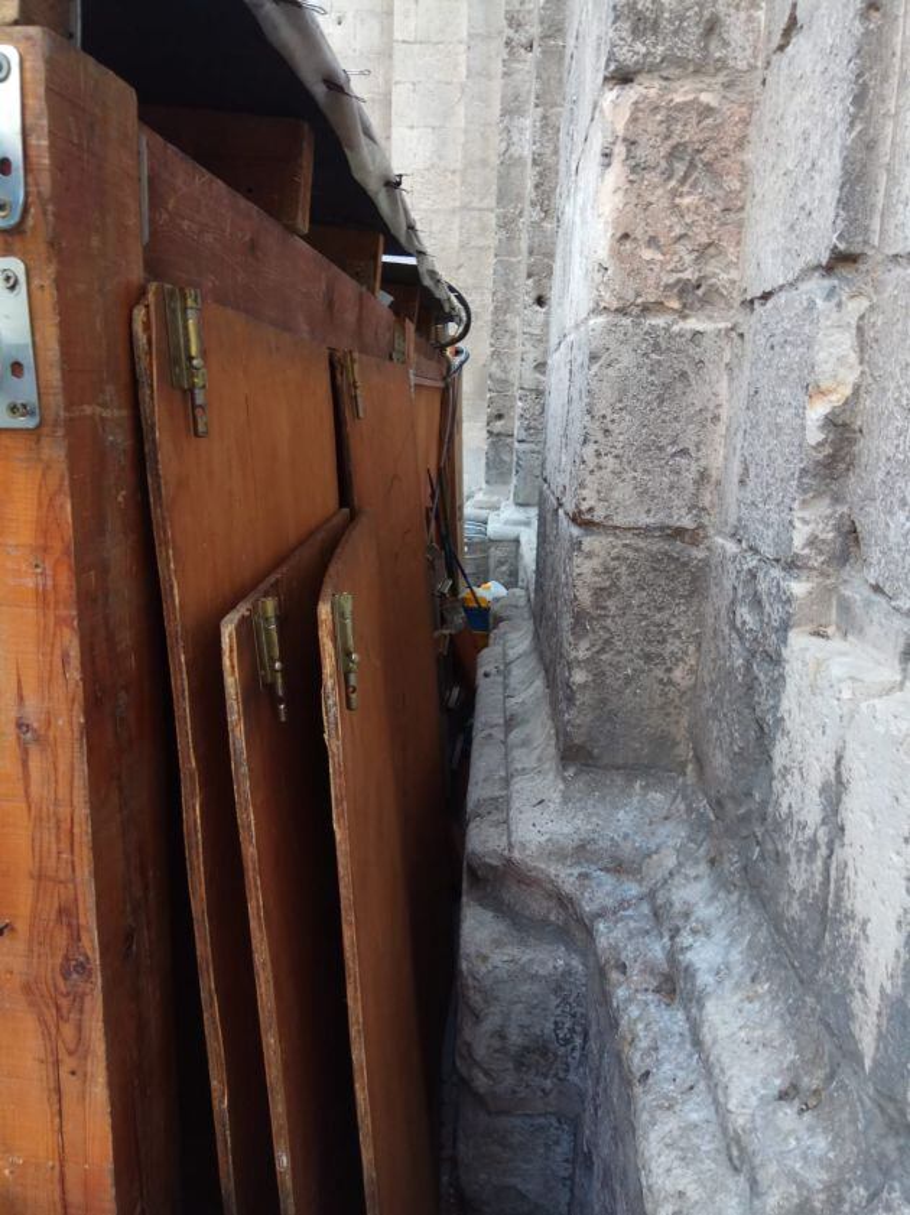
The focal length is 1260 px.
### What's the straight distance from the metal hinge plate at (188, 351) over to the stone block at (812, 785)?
0.7 meters

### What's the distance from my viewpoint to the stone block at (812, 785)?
1.3 meters

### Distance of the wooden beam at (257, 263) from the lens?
1.5 meters

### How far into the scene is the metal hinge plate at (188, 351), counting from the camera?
1.2 meters

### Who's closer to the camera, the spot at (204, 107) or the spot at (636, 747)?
the spot at (204, 107)

